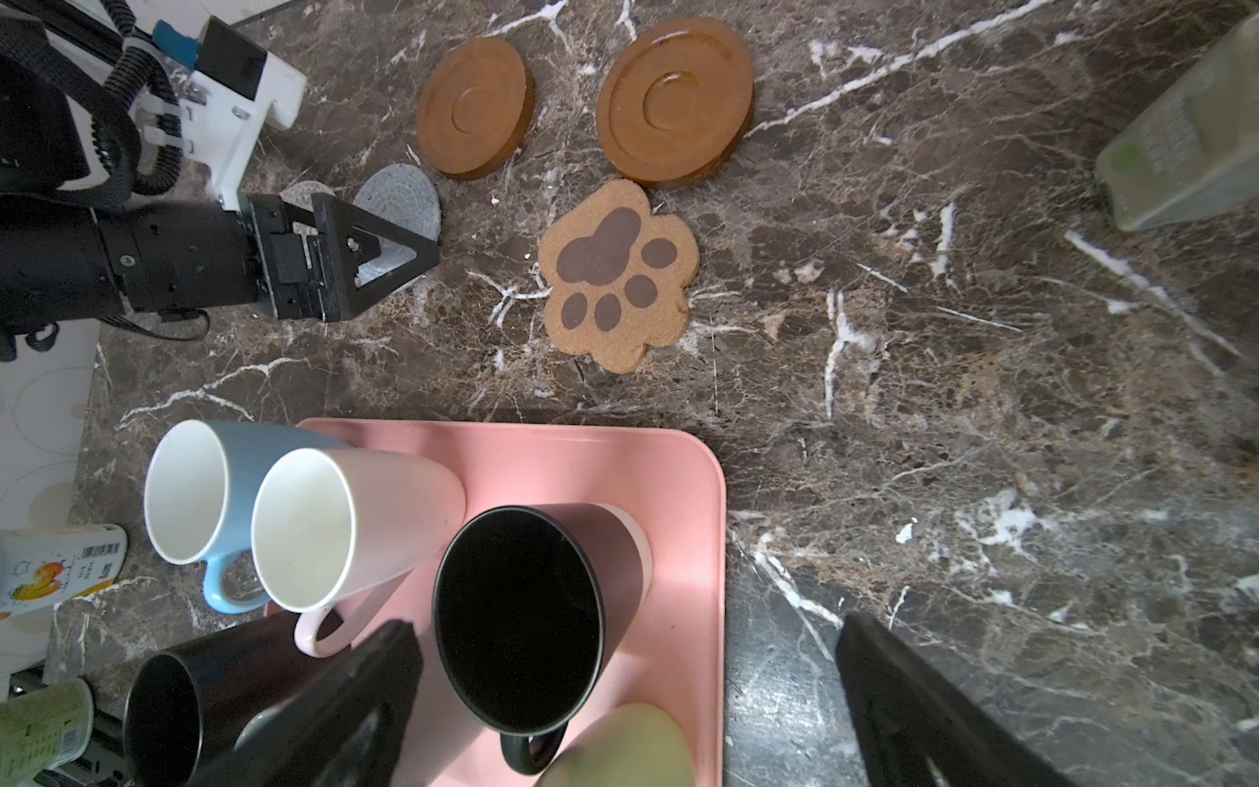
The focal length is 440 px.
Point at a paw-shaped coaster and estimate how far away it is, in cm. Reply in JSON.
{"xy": [618, 258], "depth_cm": 30.3}
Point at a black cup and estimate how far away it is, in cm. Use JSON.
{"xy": [212, 681], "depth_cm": 26.8}
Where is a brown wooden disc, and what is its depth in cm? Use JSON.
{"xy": [474, 113], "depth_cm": 36.4}
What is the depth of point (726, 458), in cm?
27.1
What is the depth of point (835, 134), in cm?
27.0
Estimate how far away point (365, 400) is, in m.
0.377
